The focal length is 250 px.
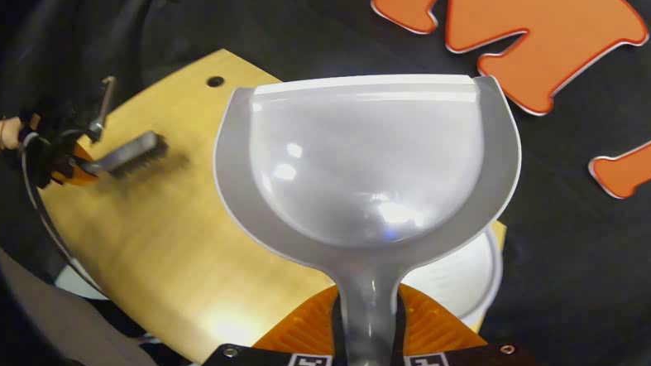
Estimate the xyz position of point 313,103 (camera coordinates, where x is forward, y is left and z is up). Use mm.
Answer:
(166, 10, 62)

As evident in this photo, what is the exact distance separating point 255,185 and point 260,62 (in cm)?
68.3

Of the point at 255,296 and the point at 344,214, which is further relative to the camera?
the point at 255,296

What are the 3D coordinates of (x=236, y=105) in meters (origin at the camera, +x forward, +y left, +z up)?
(0.165, 0.066, 0.063)

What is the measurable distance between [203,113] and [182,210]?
265 mm

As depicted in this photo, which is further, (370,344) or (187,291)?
(187,291)

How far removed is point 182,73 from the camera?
53.2 centimetres

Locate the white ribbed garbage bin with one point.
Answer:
(462,276)

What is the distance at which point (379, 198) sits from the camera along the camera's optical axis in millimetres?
157

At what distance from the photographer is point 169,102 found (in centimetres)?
46.0

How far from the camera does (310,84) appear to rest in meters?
0.164

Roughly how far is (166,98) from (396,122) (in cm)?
56.0

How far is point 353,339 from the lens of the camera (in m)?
0.094

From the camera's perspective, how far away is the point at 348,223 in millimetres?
157

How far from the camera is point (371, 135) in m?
0.161

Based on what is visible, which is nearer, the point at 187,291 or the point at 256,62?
the point at 187,291

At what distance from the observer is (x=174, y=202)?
35.3 centimetres

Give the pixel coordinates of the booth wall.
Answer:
(578, 263)

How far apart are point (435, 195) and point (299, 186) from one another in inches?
3.51

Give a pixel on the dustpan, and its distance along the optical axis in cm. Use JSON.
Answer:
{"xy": [367, 164], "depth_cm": 16.1}
